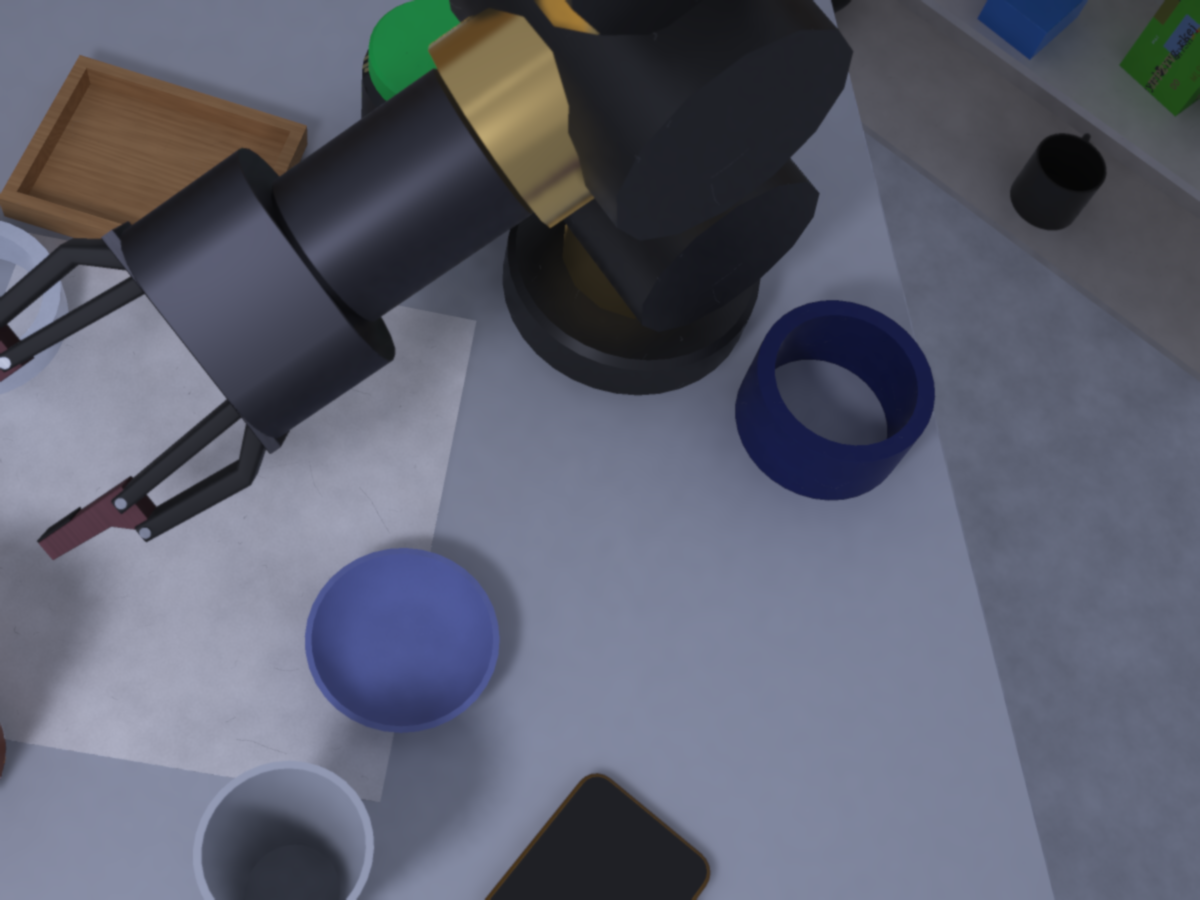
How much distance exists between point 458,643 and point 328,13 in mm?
396

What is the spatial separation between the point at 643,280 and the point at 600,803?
24.2 centimetres

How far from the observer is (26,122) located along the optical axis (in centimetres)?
79.1

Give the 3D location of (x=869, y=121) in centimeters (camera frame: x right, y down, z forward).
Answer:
(34.5, -42.1, 186.3)

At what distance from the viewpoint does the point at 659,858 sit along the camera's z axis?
663 millimetres

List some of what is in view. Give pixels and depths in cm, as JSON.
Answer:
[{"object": "tray", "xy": [131, 149], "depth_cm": 78.9}, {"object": "bowl", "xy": [402, 640], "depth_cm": 69.2}]

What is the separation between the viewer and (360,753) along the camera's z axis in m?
0.670

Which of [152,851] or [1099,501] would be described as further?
[1099,501]

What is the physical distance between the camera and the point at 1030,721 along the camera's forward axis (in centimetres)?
154.8

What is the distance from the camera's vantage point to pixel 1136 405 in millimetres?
1749

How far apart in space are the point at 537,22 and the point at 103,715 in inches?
14.61

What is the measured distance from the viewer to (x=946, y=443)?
66.27 inches

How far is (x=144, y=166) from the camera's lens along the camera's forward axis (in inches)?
30.94

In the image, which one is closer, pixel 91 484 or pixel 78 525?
pixel 78 525

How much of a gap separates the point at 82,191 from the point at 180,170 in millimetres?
52

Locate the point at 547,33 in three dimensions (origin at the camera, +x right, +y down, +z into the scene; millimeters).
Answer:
(-18, -144, 502)

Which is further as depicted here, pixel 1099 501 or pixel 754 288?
pixel 1099 501

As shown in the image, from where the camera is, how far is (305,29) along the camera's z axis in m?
0.849
